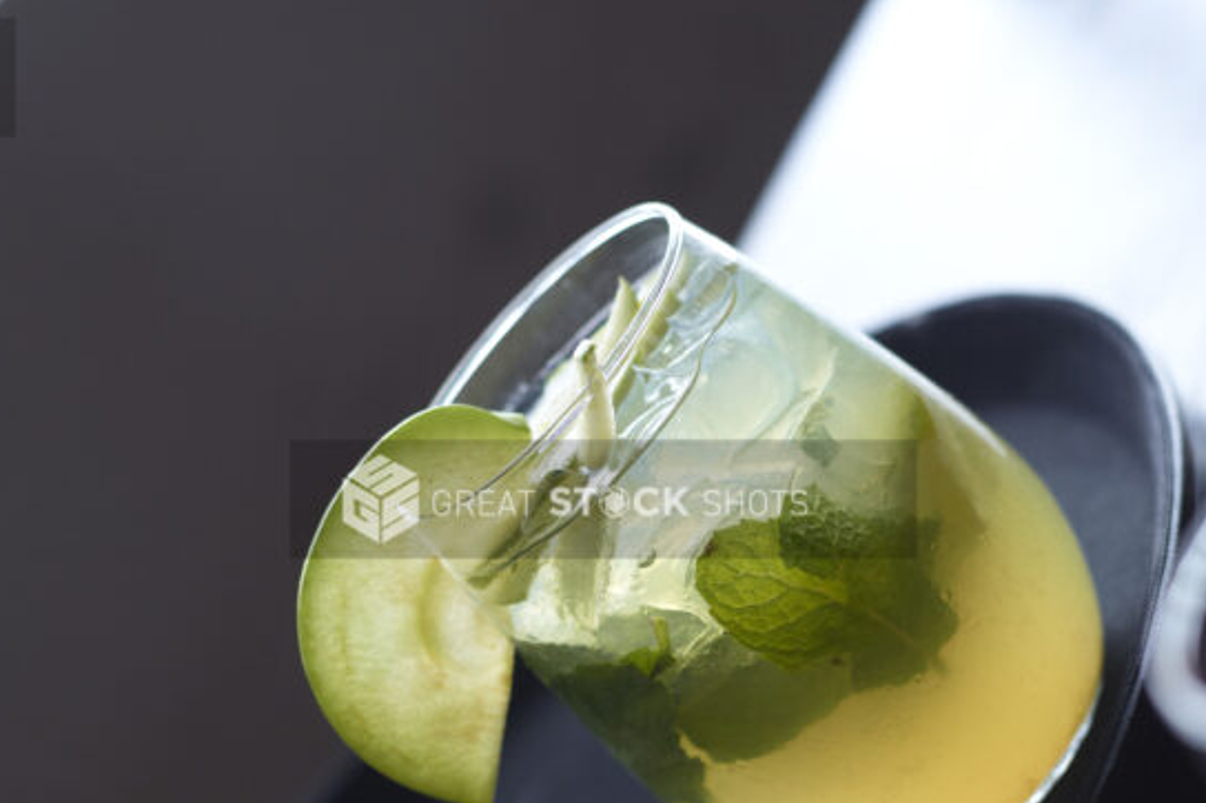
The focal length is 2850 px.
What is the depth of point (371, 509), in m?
0.472
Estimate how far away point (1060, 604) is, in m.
0.470
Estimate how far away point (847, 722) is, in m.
0.460
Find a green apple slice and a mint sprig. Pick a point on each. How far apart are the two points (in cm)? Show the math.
Green apple slice: pixel (411, 622), depth: about 49.3 cm
Mint sprig: pixel (830, 588), depth: about 45.1 cm
Gap in the image plane: about 7.0 cm
Depth gap = 49.3 - 45.1 = 4.2 cm
Straight-line distance = sqrt(gap in the image plane^2 + depth gap^2) = sqrt(7.0^2 + 4.2^2) = 8.2 cm
